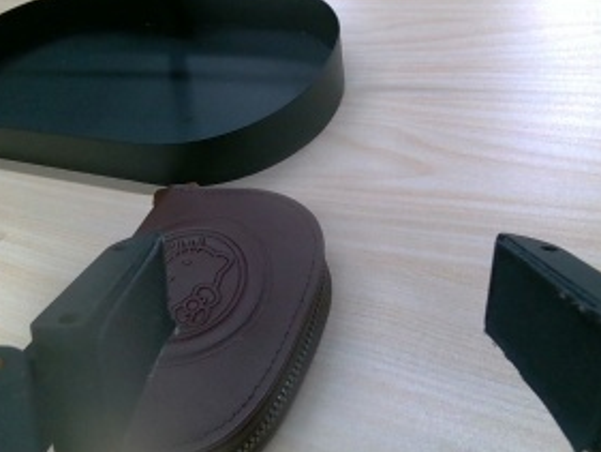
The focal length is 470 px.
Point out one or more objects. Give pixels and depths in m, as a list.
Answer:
- brown zipped pouch (240, 318): 0.156 m

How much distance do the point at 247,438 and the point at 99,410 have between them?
0.081m

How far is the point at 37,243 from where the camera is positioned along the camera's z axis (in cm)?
23.2

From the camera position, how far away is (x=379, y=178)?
0.223m

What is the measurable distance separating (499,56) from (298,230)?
173 millimetres

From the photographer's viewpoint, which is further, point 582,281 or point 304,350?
point 304,350

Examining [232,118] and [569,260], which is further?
[232,118]

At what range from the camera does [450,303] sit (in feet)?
0.582

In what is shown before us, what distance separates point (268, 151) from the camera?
231 mm

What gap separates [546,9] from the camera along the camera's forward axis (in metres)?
0.287

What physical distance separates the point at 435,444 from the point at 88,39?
0.372 metres

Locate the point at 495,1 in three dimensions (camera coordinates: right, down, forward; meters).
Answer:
(0.125, -0.144, 0.303)

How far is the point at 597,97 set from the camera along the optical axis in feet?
0.765

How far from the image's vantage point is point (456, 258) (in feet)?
0.622

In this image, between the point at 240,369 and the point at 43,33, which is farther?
the point at 43,33

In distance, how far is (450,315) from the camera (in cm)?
17.4

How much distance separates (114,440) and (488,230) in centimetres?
16.7

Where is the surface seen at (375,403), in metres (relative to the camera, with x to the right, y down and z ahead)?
(0.025, 0.061, 0.158)
